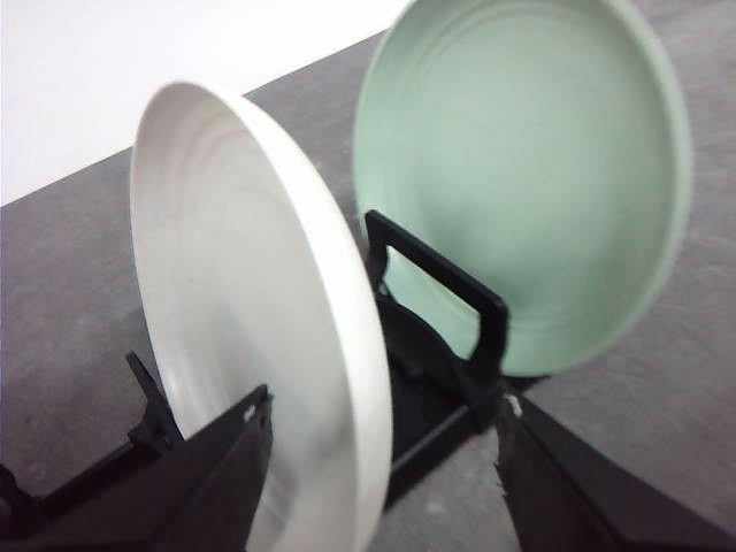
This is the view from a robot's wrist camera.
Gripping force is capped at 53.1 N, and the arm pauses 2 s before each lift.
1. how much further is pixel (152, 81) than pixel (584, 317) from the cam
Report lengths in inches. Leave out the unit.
12.3
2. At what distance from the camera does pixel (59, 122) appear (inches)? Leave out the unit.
20.7
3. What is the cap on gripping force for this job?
53.1 N
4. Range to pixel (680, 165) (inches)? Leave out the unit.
7.6
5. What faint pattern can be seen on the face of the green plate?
Faint concentric rings
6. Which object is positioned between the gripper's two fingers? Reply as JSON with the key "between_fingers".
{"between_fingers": "white plate"}
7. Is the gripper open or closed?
Open
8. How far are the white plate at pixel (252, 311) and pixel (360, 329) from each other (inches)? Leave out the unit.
4.5
